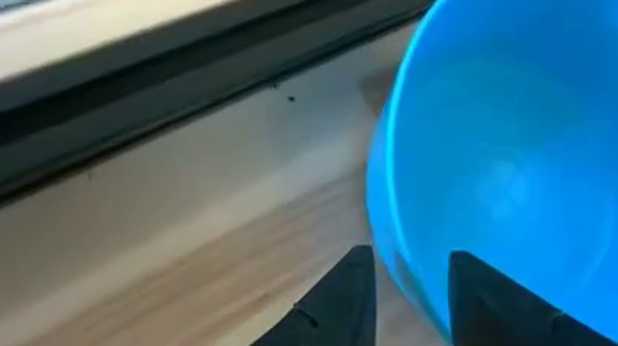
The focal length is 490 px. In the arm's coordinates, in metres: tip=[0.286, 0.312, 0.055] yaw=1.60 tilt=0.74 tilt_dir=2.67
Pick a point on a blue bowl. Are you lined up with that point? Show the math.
Blue bowl: pixel (562, 163)
Where the gripper would land if lowered straight down: (418, 270)
Offset right in the picture ≈ 0.072 m
Offset up in the picture ≈ 0.044 m
Picture right, in the arm's axes = (cos(yaw), sin(yaw)) = (cos(1.60), sin(1.60)) = (-0.029, 1.000)
Picture up, in the arm's axes = (-sin(yaw), cos(yaw)) = (-1.000, -0.029)
Move = offset right × picture right + offset up × picture up = 0.072 × (-0.029, 1.000) + 0.044 × (-1.000, -0.029) = (-0.046, 0.071) m
Target = tip + move = (0.286, 0.312) + (-0.046, 0.071) = (0.240, 0.383) m
Distance to move = √((-0.046)² + 0.071²) = 0.085 m
Lined up (within 0.02 m)? 0.085 ≥ 0.02, so no
